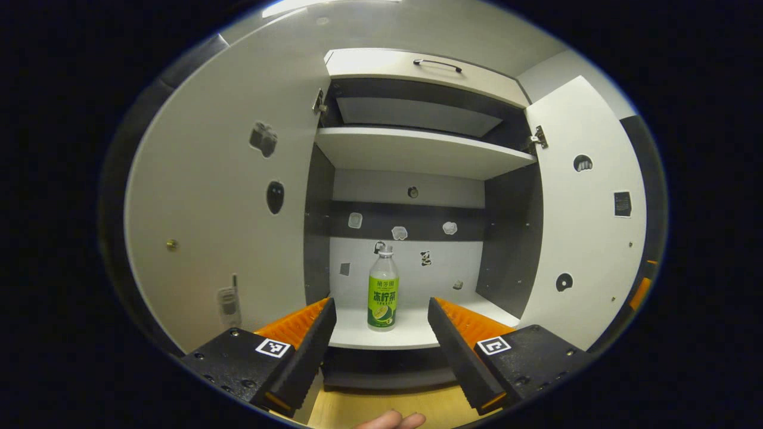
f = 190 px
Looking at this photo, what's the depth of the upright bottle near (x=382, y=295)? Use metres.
0.336
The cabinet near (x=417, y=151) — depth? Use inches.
14.8
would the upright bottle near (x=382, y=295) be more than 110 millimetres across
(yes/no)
no
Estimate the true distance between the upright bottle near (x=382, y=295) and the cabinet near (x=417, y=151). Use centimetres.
33.8
